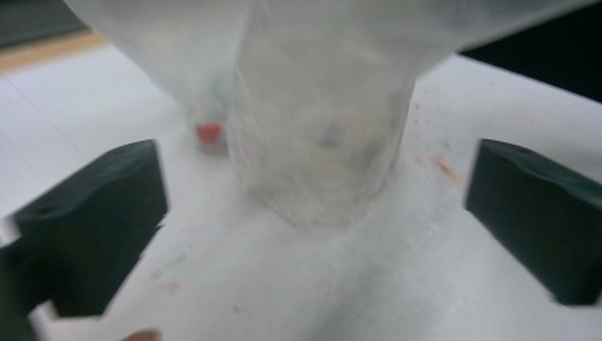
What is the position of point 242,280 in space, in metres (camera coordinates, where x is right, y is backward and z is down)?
(-0.033, -0.171, 0.061)

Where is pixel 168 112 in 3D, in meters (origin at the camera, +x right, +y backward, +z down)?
(-0.117, -0.269, -0.051)

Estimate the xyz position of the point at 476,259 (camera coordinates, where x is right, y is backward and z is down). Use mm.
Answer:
(108, -190, 55)

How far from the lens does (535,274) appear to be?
0.227 ft

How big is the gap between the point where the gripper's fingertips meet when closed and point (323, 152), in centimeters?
12.7

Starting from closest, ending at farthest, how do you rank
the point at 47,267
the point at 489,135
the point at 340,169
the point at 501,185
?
the point at 47,267 < the point at 501,185 < the point at 340,169 < the point at 489,135

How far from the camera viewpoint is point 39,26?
118.7cm

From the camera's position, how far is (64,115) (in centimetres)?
26.0

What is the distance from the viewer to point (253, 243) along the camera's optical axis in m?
0.187

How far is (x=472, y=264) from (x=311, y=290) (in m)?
0.101

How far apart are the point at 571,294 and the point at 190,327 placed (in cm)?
15.2

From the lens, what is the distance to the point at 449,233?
20.2 centimetres

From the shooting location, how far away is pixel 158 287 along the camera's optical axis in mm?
165

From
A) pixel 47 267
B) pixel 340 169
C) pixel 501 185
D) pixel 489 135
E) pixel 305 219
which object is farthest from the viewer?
pixel 489 135

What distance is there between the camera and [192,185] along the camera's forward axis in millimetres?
214

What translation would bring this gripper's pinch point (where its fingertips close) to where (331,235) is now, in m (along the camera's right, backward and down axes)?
(0.014, -0.087, 0.045)

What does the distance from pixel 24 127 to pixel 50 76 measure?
8.5 cm

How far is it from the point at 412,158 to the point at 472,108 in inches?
4.42

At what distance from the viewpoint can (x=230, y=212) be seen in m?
0.201

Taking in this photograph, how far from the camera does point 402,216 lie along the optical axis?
0.210 m

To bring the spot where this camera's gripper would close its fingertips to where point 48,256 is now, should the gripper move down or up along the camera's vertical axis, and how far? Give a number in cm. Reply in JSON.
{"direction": "down", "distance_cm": 2.0}

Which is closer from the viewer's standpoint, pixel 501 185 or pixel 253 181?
pixel 501 185

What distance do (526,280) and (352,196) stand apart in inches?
4.50

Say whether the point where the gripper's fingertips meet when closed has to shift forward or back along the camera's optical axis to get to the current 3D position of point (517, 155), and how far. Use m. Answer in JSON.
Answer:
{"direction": "back", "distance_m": 0.031}

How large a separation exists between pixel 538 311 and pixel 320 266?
0.123m

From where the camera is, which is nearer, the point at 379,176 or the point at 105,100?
the point at 379,176

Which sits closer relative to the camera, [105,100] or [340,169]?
[340,169]
